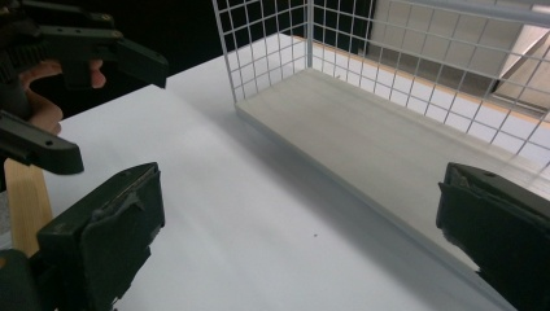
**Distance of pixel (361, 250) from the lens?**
about 0.250m

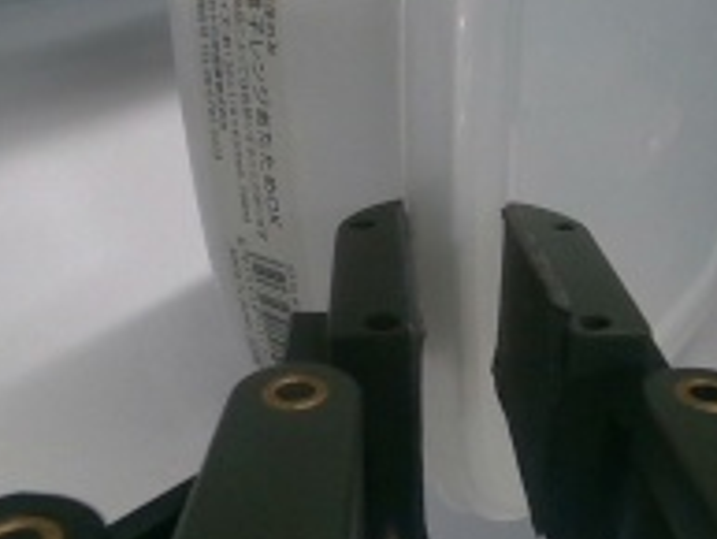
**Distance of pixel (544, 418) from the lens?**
about 0.086m

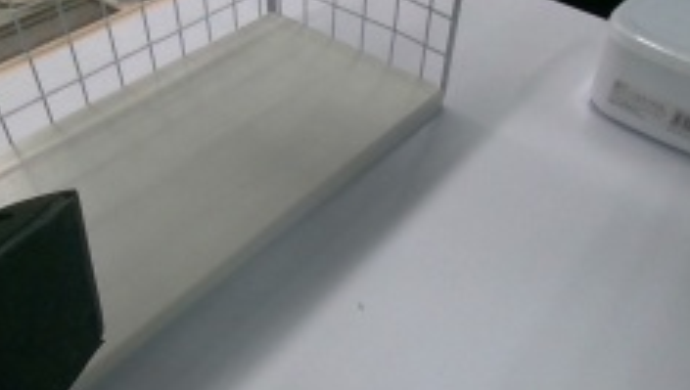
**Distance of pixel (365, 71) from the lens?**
about 0.432m

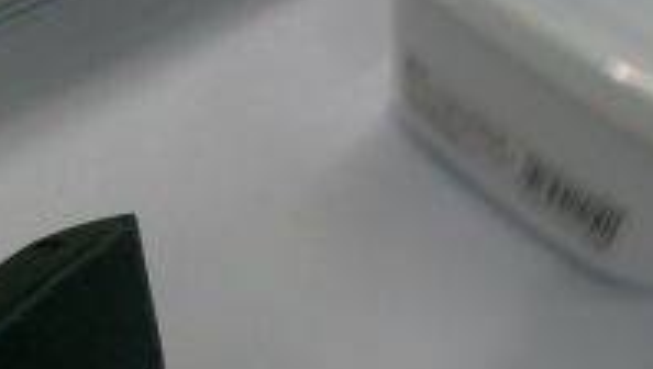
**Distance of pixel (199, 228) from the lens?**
about 0.187m

